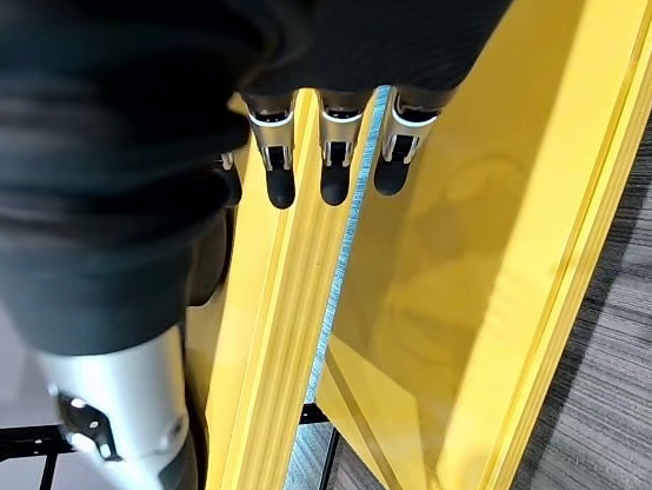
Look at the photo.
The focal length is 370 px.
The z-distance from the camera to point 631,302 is 21 inches.
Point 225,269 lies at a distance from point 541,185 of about 16 inches.
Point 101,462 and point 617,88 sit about 22 inches from each other.
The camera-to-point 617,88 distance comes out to 17 inches.
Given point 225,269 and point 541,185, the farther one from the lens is point 541,185.
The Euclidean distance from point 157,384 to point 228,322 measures 11 inches.
